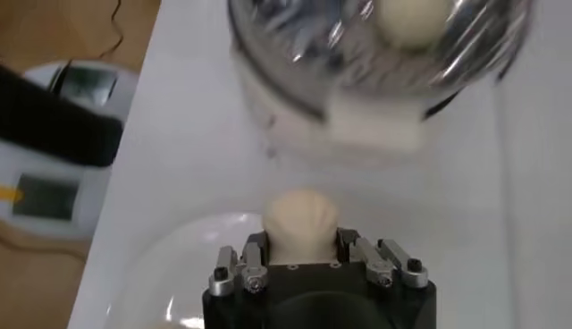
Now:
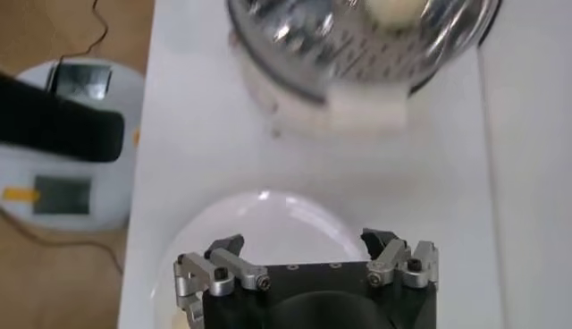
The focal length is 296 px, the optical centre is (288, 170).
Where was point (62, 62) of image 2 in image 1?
[70, 64]
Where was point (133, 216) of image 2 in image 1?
[100, 228]
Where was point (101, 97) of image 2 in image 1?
[104, 102]
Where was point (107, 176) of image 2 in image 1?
[95, 182]
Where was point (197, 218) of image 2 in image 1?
[170, 237]
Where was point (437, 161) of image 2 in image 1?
[447, 200]
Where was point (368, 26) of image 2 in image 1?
[380, 43]
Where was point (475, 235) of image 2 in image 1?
[486, 289]
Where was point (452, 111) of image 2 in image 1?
[466, 147]
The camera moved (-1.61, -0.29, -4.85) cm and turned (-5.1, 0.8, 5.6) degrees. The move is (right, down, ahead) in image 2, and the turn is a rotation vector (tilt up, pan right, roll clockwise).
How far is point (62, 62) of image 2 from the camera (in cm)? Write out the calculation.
Match in image 1: (70, 64)
Lens distortion: small
With the camera's turn undone = (70, 64) rotated by (5.1, -0.8, -5.6) degrees = (45, 55)
Parallax in x = 45 - 62 = -17 px
Pixels from centre = 45 - 288 = -243 px
Depth = (focal length * move right - pixels from centre * move ahead) / parallax = (296 * (-1.61) - (-243) * (-4.85)) / (-17) = (-476.56 - 1178.55) / (-17) = -1655.11 / (-17) = 97.4 cm
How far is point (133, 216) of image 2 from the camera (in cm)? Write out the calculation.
Match in image 1: (100, 228)
Lens distortion: small
With the camera's turn undone = (100, 228) rotated by (5.1, -0.8, -5.6) degrees = (102, 219)
Parallax in x = 102 - 133 = -31 px
Pixels from centre = 102 - 288 = -186 px
Depth = (focal length * move right - pixels from centre * move ahead) / parallax = (296 * (-1.61) - (-186) * (-4.85)) / (-31) = (-476.56 - 902.1) / (-31) = -1378.66 / (-31) = 44.5 cm
